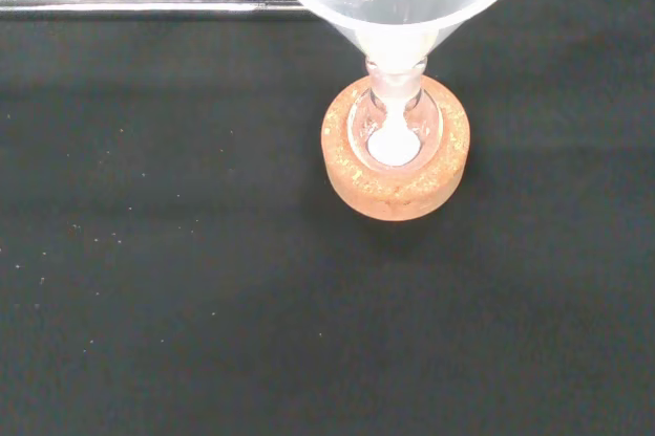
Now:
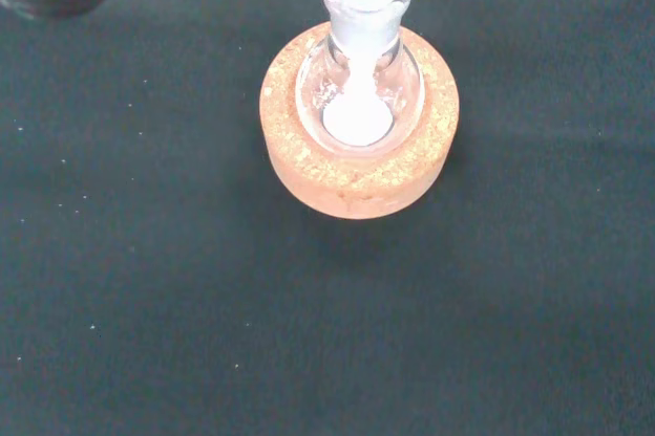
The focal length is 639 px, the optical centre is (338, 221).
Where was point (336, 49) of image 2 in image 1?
[376, 98]
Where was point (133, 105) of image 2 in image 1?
[224, 149]
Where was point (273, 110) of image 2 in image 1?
[332, 144]
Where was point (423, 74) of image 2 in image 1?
[441, 109]
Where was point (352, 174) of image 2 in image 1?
[394, 186]
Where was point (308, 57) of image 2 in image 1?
[354, 104]
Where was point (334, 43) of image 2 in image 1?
[374, 94]
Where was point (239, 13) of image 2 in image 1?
[296, 72]
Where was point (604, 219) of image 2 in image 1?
[590, 206]
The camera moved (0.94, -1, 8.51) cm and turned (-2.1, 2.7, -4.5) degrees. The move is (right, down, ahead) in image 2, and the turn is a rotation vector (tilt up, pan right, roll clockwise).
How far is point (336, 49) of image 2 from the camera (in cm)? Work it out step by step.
Same point in image 1: (376, 98)
Lens distortion: small
With the camera's turn undone = (376, 98) rotated by (2.1, -2.7, 4.5) degrees = (357, 76)
Parallax in y = 76 - 49 = 27 px
Pixels from centre = 76 - 221 = -145 px
Depth = (focal length · move down - pixels from centre · move ahead) / parallax = (639 · (-1) - (-145) · 8.51) / 27 = (-639 - (-1233.95)) / 27 = 594.95 / 27 = 22.0 cm
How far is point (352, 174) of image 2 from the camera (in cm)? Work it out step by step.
Same point in image 1: (394, 186)
Lens distortion: small
With the camera's turn undone = (394, 186) rotated by (2.1, -2.7, 4.5) degrees = (367, 166)
Parallax in x = 367 - 352 = 15 px
Pixels from centre = 367 - 338 = 29 px
Depth = (focal length · move right - pixels from centre · move ahead) / parallax = (639 · 0.94 - 29 · 8.51) / 15 = (600.66 - 246.79) / 15 = 353.87 / 15 = 23.6 cm
